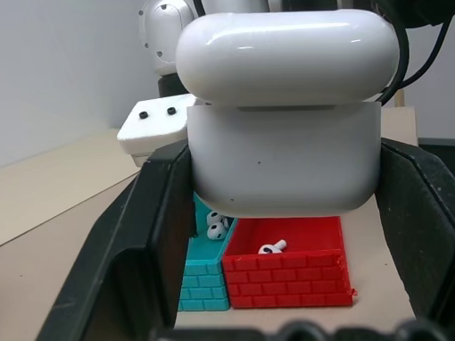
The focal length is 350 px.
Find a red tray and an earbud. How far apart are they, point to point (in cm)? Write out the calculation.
Red tray: pixel (304, 277), depth ≈ 19.6 cm
Earbud: pixel (280, 245), depth ≈ 25.1 cm
Gap across the image ≈ 0.8 cm
Depth gap = 25.1 - 19.6 = 5.5 cm
Distance = √(gap across the image² + depth gap²) = √(0.8² + 5.5²) = 5.6 cm
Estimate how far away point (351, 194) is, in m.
0.084
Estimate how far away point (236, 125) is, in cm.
8.6
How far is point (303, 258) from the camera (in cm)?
19.4
